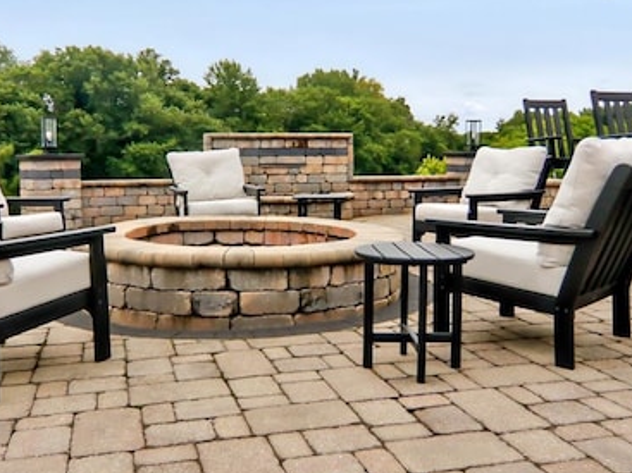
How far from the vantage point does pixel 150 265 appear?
332 centimetres

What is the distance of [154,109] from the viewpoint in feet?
73.6

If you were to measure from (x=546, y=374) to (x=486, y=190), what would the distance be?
3025 millimetres

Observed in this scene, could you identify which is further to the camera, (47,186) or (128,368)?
(47,186)

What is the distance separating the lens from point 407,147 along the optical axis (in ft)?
94.0

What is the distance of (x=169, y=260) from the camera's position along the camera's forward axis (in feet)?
10.6

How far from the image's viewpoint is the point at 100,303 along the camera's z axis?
277cm

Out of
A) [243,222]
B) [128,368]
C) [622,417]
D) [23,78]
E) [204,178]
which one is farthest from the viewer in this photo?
[23,78]

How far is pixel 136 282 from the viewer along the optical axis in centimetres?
339

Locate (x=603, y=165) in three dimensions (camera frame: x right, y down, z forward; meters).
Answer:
(1.15, -0.29, 2.63)

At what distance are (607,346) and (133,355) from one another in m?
2.14

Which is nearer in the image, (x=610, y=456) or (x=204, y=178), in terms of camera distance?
(x=610, y=456)

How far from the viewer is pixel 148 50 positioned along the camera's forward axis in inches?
1033

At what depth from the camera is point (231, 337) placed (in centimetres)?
314

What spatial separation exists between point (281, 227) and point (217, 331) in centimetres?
145

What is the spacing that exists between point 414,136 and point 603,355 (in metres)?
26.9

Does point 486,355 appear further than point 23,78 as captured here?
No

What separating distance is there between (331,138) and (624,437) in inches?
285

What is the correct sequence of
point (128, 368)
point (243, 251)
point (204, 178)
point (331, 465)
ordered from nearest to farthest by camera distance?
point (331, 465) → point (128, 368) → point (243, 251) → point (204, 178)

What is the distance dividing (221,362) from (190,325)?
1.86ft

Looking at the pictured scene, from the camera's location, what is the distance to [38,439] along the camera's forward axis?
6.65ft

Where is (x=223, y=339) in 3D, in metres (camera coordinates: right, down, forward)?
(-0.44, 0.48, 3.11)

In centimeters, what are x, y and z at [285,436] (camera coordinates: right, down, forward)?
(-10, 61, 206)
